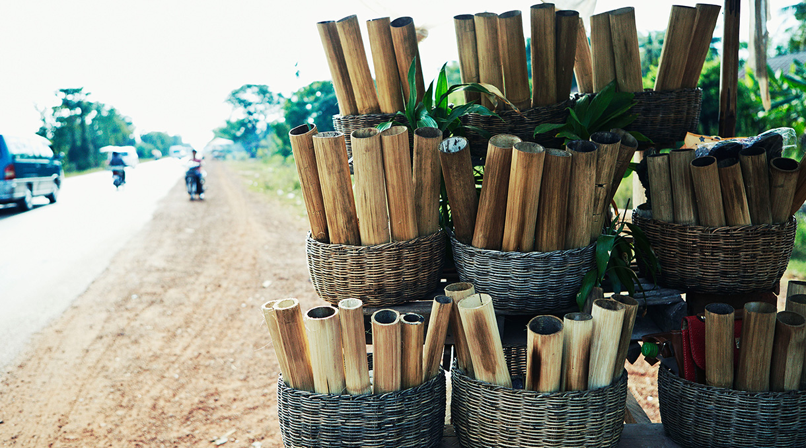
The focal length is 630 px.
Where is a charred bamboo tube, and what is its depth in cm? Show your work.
Pixel: (310, 179)
Edge pixels: (300, 125), (321, 241)
Apparent size = sqrt((321 - 300)^2 + (241 - 125)^2) = 118 px
True size ≈ 24.6 cm
Depth = focal length * true size / apparent size = 630 * 24.6 / 118 = 131.3 cm
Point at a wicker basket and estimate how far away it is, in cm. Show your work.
Pixel: (720, 256)
Edge pixels: (655, 250), (787, 260)
Apparent size = sqrt((787 - 655)^2 + (260 - 250)^2) = 132 px
True size ≈ 28.9 cm
Depth = focal length * true size / apparent size = 630 * 28.9 / 132 = 137.9 cm
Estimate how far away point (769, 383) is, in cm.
122.4
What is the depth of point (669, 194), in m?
1.418
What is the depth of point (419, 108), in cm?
144.7
